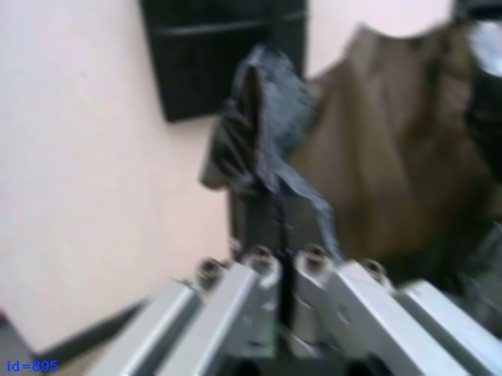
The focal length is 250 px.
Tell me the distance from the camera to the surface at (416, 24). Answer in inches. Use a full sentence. From the viewpoint of this photo, the surface at (416, 24) is 26 in away.
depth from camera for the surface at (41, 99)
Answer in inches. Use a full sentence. From where the picture was taken, the surface at (41, 99) is about 16 in away.
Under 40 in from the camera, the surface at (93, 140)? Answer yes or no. yes
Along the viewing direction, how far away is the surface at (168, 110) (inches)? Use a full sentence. The surface at (168, 110) lies at roughly 19 in from the camera.
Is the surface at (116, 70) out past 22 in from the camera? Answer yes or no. no
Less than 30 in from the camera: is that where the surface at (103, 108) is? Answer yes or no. yes
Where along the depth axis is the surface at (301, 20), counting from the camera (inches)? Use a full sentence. The surface at (301, 20) lies at roughly 19 in from the camera.
